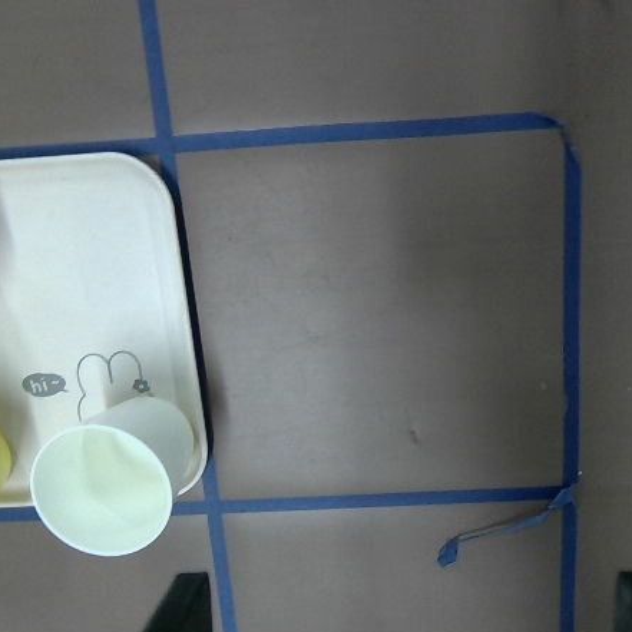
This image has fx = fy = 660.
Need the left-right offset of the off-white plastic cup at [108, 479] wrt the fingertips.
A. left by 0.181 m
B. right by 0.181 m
A. left by 0.181 m
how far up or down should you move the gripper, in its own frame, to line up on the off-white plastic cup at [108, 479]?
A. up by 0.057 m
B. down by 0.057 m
B. down by 0.057 m
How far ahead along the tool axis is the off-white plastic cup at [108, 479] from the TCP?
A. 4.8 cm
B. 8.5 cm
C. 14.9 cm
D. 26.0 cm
D. 26.0 cm
